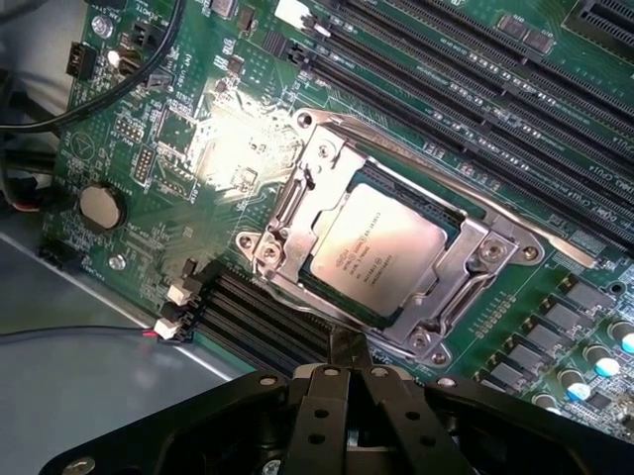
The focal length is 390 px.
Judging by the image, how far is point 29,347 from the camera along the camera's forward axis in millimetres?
152

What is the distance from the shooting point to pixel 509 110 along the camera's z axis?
0.125 meters

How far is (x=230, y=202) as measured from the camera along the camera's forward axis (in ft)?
0.534

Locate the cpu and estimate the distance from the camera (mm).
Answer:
[379,251], 145 mm

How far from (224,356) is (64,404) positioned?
66 millimetres

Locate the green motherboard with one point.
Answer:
[229,149]

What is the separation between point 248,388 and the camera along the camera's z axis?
0.099m

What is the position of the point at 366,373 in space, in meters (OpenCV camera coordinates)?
(0.014, 0.039, 0.114)

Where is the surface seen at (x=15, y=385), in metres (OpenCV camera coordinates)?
(-0.108, 0.052, 0.139)

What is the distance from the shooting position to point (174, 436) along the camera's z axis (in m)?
0.080

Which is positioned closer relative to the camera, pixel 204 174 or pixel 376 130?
pixel 376 130

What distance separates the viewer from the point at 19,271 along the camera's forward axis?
7.03 inches

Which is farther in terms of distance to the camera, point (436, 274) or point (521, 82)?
point (436, 274)

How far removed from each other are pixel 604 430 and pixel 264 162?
174 mm

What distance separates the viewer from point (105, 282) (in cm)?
19.5

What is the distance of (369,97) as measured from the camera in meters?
0.135

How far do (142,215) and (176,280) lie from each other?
34 millimetres

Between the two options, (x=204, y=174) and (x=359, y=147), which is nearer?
(x=359, y=147)

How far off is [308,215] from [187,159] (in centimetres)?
5.7
